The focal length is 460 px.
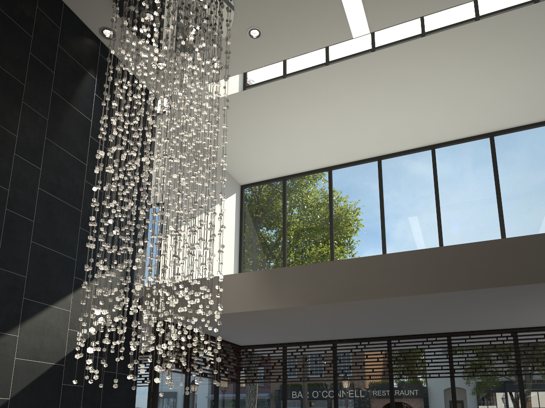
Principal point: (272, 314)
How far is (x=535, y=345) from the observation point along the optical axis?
6.32m

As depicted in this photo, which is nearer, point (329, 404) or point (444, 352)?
point (444, 352)

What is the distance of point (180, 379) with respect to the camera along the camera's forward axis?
641 centimetres

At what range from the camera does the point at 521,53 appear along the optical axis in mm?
5648

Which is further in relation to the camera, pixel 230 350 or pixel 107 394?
pixel 230 350

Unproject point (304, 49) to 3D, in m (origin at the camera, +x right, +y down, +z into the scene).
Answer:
(0.39, -3.24, 5.61)

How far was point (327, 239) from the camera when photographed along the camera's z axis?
25.9 feet

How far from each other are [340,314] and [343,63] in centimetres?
319

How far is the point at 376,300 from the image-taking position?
198 inches

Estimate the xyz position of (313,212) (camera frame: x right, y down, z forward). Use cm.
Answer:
(72, -180, 811)

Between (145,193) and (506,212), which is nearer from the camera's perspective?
(145,193)

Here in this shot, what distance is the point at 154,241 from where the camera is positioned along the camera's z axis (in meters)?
6.14

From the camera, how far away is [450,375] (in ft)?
21.8

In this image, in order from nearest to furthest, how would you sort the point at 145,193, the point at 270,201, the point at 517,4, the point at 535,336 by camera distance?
the point at 145,193 < the point at 517,4 < the point at 535,336 < the point at 270,201

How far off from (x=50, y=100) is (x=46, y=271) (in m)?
1.80

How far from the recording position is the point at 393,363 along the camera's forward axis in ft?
23.0

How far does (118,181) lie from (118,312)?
1.60 metres

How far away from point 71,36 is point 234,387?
17.7 ft

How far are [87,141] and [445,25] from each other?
168 inches

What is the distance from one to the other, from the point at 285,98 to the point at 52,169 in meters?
3.39

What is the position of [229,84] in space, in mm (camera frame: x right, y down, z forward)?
(-586, -3101, 6195)

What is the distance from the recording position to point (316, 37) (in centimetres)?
543

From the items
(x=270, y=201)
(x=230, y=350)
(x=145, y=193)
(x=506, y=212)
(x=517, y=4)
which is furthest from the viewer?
(x=270, y=201)
